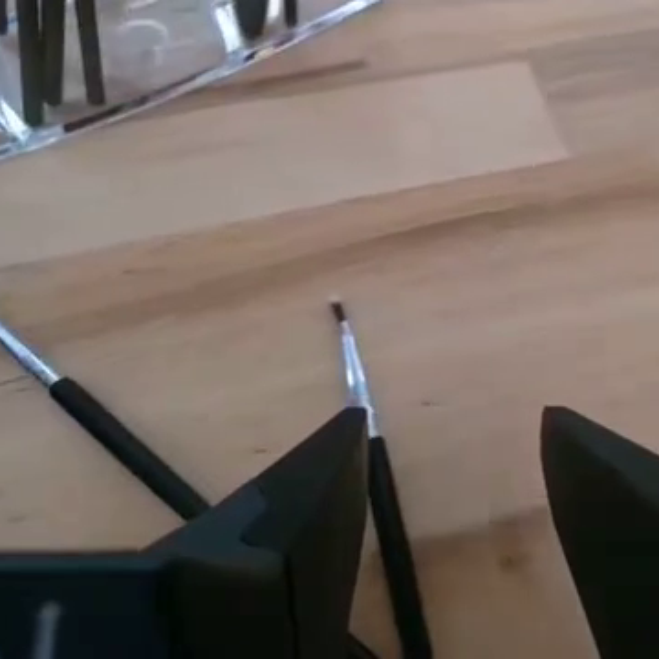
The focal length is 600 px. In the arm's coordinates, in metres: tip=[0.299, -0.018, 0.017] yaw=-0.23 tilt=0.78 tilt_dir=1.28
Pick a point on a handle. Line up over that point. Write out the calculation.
Handle: pixel (383, 491)
Where the gripper would land: (444, 468)
Error right in the image ≈ -0.013 m
Error up in the image ≈ -0.005 m
Image right, in the arm's axes = (cos(yaw), sin(yaw)) = (cos(-0.23), sin(-0.23)) = (0.974, -0.228)
Image up, in the arm's axes = (-sin(yaw), cos(yaw)) = (0.228, 0.974)
Move = error right * image right + error up * image up = -0.013 * (0.974, -0.228) + (-0.005) * (0.228, 0.974) = (-0.014, -0.002) m
New position = tip + move = (0.299, -0.018) + (-0.014, -0.002) = (0.285, -0.020) m
Length of the move = sqrt((-0.014)^2 + (-0.002)^2) = 0.014 m
Lined up to begin with (within 0.02 m)? 0.014 < 0.02, so yes
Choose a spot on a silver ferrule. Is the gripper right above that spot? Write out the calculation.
Silver ferrule: pixel (21, 350)
Where the gripper would land: (444, 468)
Error right in the image ≈ -0.101 m
Error up in the image ≈ 0.028 m
Image right, in the arm's axes = (cos(yaw), sin(yaw)) = (cos(-0.23), sin(-0.23)) = (0.974, -0.228)
Image up, in the arm's axes = (-sin(yaw), cos(yaw)) = (0.228, 0.974)
Move = error right * image right + error up * image up = -0.101 * (0.974, -0.228) + 0.028 * (0.228, 0.974) = (-0.092, 0.050) m
New position = tip + move = (0.299, -0.018) + (-0.092, 0.050) = (0.207, 0.032) m
Length of the move = sqrt((-0.092)^2 + 0.050^2) = 0.105 m
Lined up (within 0.02 m)? 0.105 >= 0.02, so no
